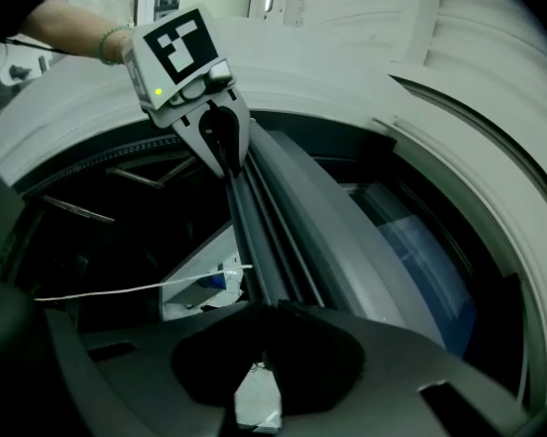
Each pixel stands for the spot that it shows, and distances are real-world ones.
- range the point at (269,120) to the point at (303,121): 11 cm
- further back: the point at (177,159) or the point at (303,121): the point at (303,121)
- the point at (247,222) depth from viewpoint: 15 cm
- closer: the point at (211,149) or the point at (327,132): the point at (211,149)
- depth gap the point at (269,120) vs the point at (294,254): 25 cm
